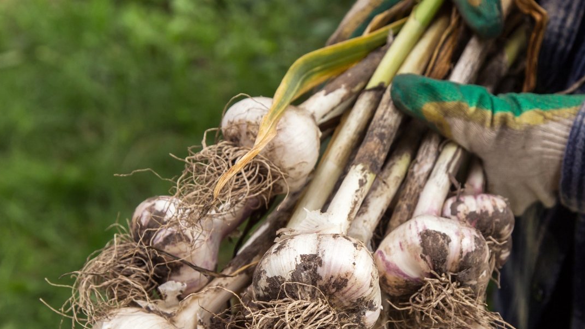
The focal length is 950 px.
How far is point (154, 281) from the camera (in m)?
0.421
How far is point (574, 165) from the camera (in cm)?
42.6
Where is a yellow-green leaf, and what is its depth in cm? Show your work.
Pixel: (306, 82)
Opposite edges: (214, 192), (404, 19)
Apparent span = √((404 - 214)² + (192 - 19)²) = 257 px
True span ≈ 12.0 cm
Distance = focal length × true span / apparent span = 950 × 12.0 / 257 = 44.4 cm
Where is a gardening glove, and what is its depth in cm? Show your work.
Pixel: (497, 133)
Opposite edges: (395, 78), (560, 164)
Apparent span = √((560 - 395)² + (164 - 78)²) = 186 px
True span ≈ 8.5 cm
Distance = focal length × true span / apparent span = 950 × 8.5 / 186 = 43.4 cm
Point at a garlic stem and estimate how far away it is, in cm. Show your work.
Pixel: (434, 140)
Opposite edges: (389, 229), (510, 0)
Apparent span = √((510 - 389)² + (229 - 0)²) = 259 px
True span ≈ 12.0 cm
Distance = focal length × true span / apparent span = 950 × 12.0 / 259 = 44.0 cm
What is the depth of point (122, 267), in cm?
42.2
